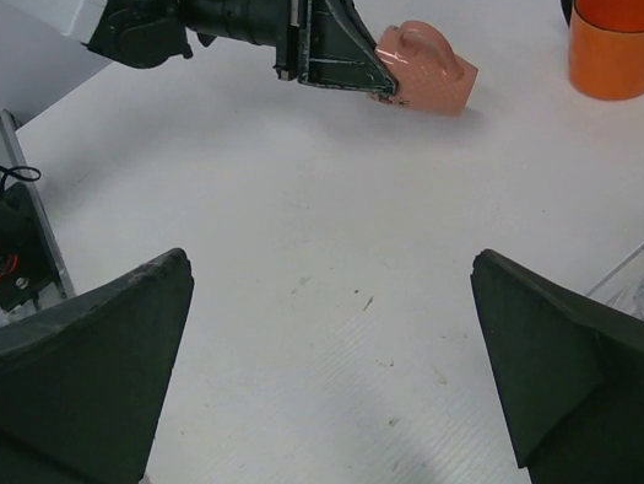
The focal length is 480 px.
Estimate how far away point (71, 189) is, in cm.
62.1
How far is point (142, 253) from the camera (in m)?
0.525
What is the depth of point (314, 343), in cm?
41.4
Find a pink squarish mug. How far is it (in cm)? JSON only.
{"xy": [437, 81], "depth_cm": 40.4}
